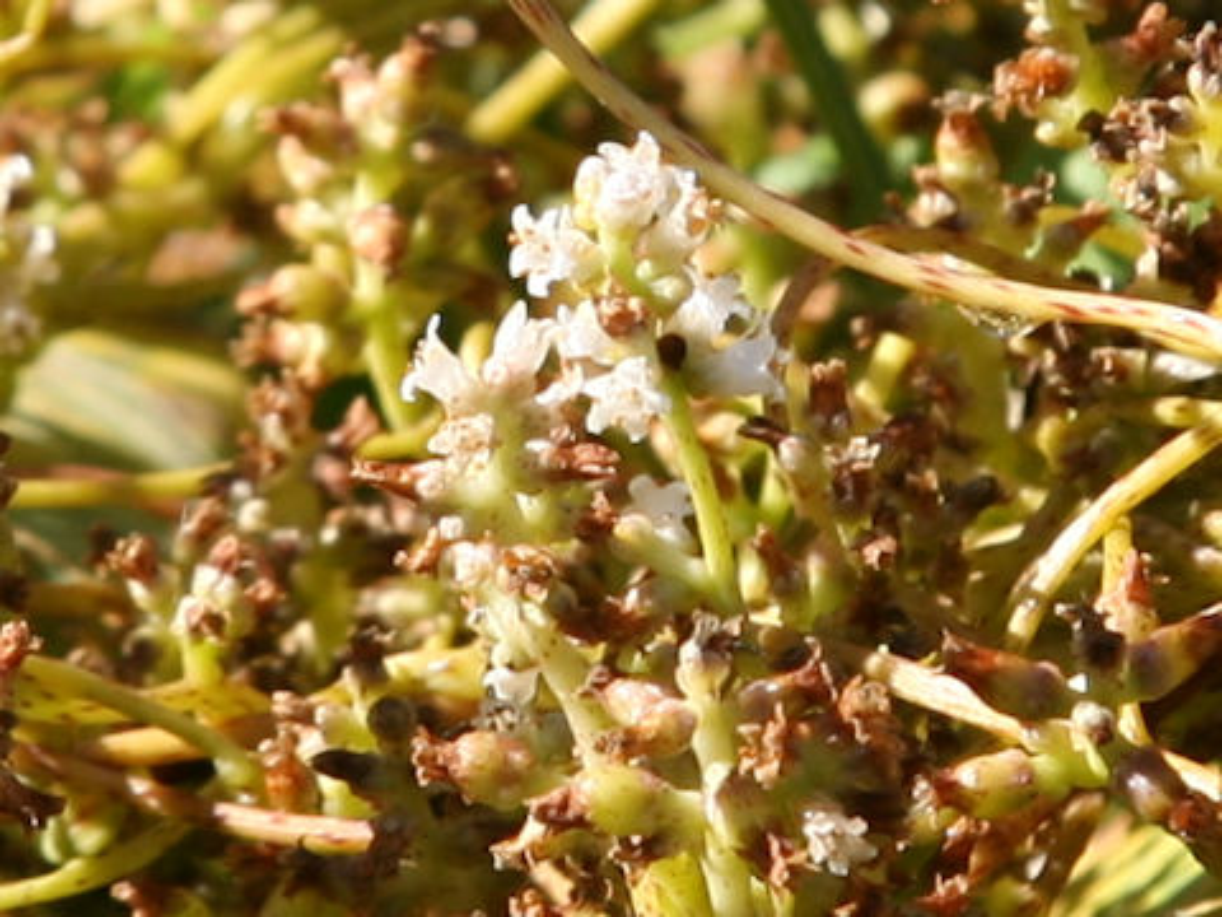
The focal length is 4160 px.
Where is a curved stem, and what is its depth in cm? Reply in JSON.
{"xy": [703, 497], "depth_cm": 21.1}
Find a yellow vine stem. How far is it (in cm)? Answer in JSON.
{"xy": [212, 811], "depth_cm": 23.2}
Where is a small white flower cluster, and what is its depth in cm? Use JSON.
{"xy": [599, 319], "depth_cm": 20.7}
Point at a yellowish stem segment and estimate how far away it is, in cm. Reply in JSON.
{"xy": [146, 714], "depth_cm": 23.3}
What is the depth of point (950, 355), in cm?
23.9
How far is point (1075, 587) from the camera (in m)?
0.226
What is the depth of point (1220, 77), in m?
0.219
